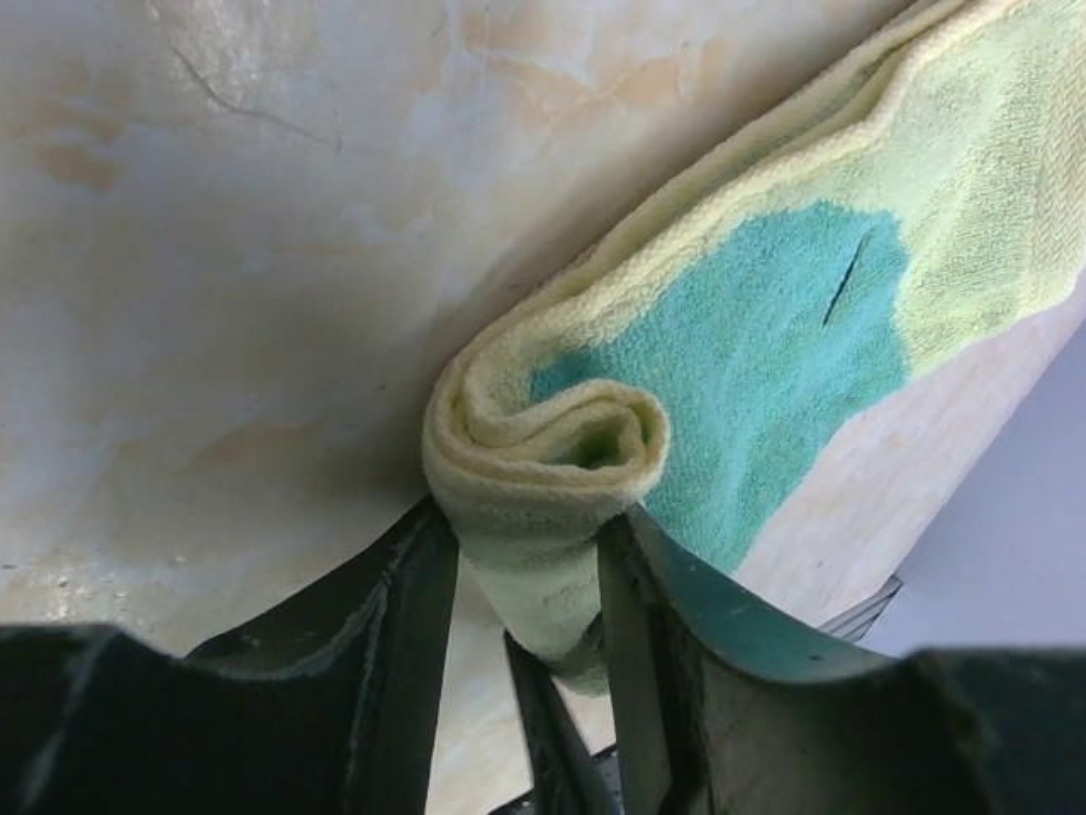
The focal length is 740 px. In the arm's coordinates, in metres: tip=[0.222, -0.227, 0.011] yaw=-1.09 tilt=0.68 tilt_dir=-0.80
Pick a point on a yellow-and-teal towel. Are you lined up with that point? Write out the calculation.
Yellow-and-teal towel: pixel (869, 233)
Spot straight below the gripper: (519, 502)
Error right in the picture ≈ 0.101 m
Error up in the picture ≈ 0.032 m
Picture right, in the arm's axes = (cos(yaw), sin(yaw)) = (cos(-1.09), sin(-1.09)) = (0.462, -0.887)
Picture up, in the arm's axes = (-sin(yaw), cos(yaw)) = (0.887, 0.462)
Move = error right × picture right + error up × picture up = 0.101 × (0.462, -0.887) + 0.032 × (0.887, 0.462) = (0.075, -0.075) m
New position = tip + move = (0.222, -0.227) + (0.075, -0.075) = (0.297, -0.302) m
Length of the move = √(0.075² + (-0.075)²) = 0.106 m
Lined up (within 0.02 m)? 0.106 ≥ 0.02, so no
